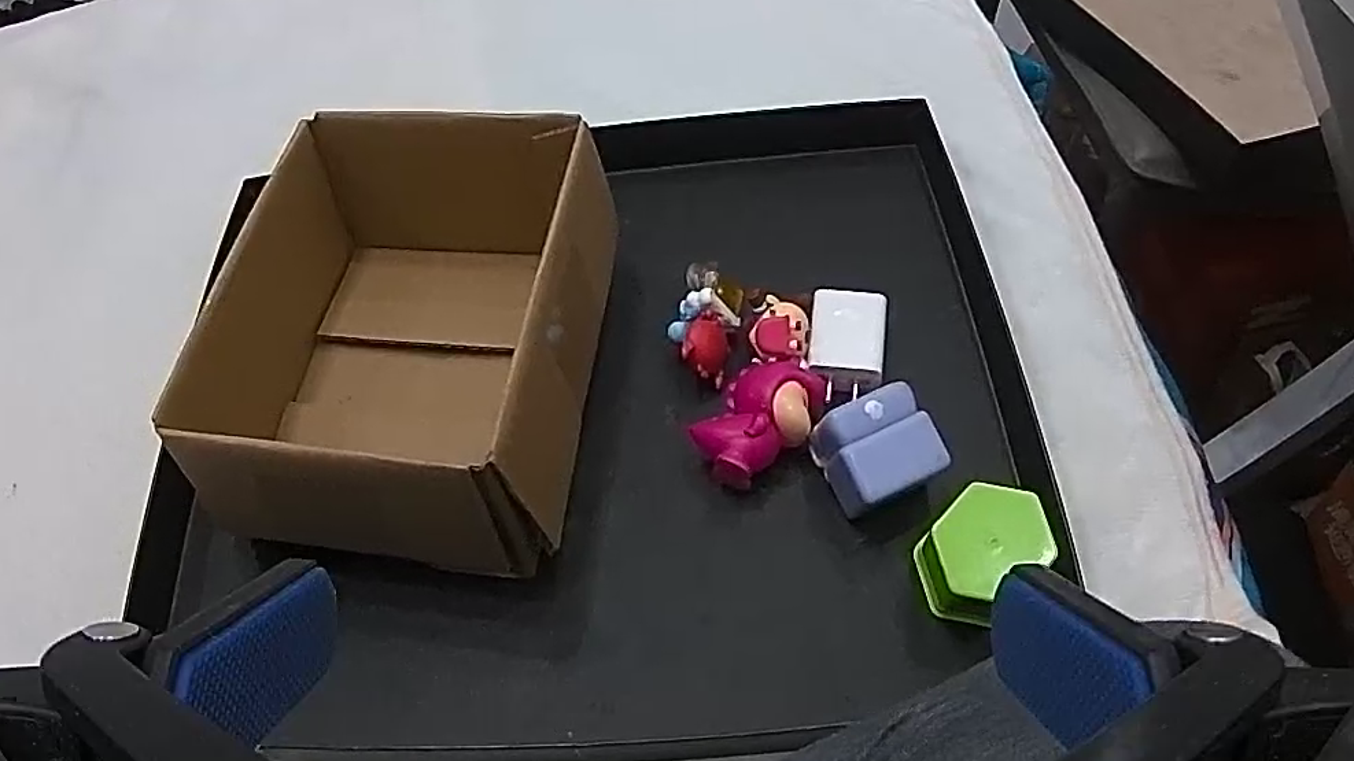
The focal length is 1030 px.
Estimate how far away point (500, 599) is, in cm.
40.2
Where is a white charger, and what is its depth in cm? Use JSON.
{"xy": [848, 318], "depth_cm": 45.6}
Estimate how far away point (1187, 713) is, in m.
0.071
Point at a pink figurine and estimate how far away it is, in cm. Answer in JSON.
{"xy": [771, 405], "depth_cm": 41.9}
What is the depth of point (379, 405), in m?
0.462
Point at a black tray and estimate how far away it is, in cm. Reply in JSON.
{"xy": [696, 616], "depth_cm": 39.1}
